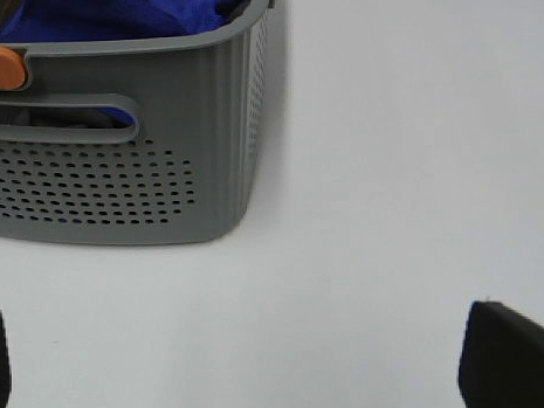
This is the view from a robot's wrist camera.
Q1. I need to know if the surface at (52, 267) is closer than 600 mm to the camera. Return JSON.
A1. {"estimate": true}

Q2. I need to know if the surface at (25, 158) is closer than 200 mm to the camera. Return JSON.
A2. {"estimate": false}

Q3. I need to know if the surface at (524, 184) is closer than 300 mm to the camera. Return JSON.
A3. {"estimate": false}

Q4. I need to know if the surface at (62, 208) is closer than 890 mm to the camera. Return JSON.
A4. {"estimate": true}

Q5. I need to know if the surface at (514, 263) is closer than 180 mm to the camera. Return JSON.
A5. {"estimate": false}

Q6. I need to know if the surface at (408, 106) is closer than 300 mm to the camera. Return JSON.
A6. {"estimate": false}

